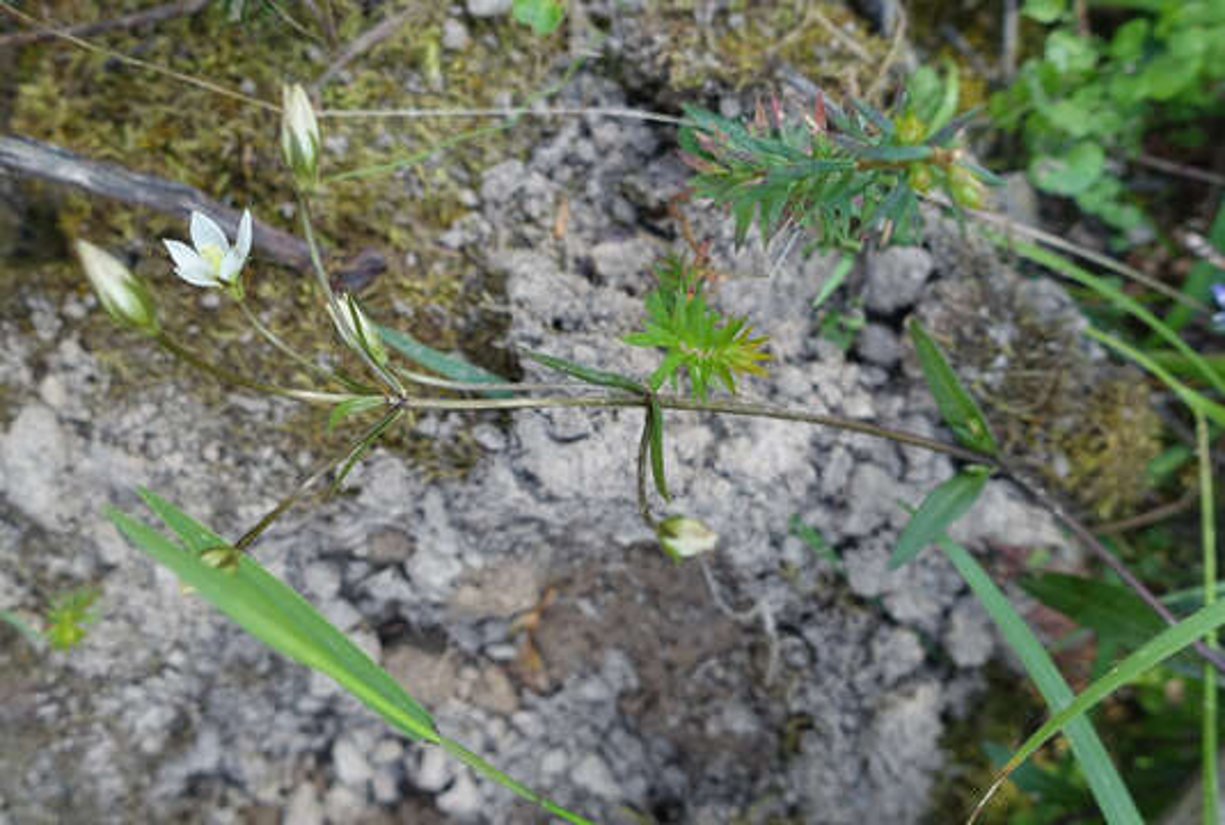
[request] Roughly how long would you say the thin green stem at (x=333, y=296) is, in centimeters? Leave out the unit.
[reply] 3
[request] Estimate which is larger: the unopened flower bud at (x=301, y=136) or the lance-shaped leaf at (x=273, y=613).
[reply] lance-shaped leaf
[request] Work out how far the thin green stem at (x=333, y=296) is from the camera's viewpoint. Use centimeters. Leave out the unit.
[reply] 13
